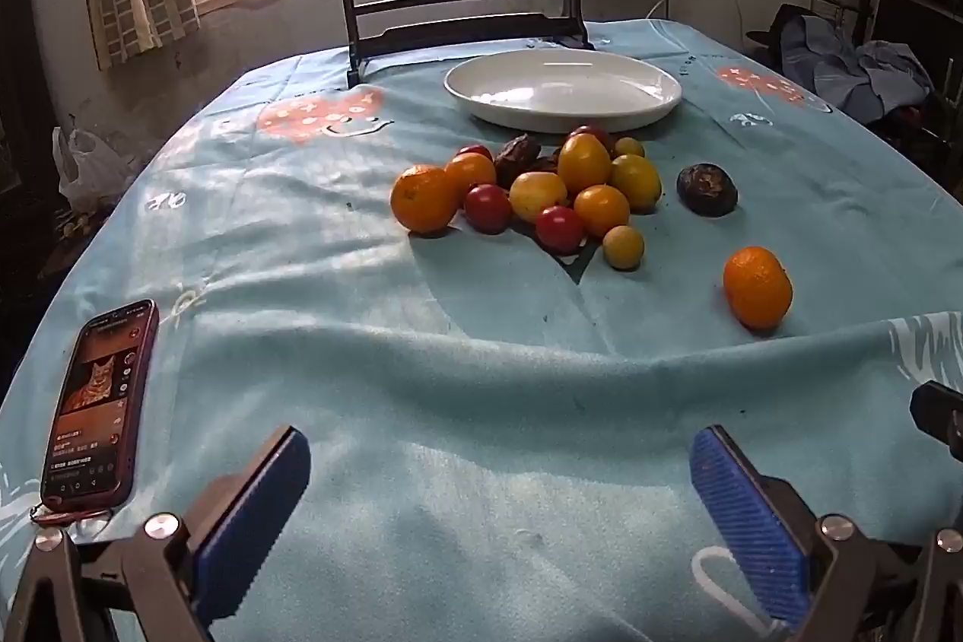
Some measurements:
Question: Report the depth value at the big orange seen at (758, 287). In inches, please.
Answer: Approx. 8.5 in.

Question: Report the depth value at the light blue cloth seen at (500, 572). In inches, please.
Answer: Approx. 5.6 in.

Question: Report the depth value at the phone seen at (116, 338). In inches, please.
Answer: Approx. 9.5 in.

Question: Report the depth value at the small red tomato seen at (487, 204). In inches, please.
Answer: Approx. 11.9 in.

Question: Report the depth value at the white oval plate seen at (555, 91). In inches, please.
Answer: Approx. 19.7 in.

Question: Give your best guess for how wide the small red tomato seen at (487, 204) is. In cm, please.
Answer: Approx. 3.1 cm.

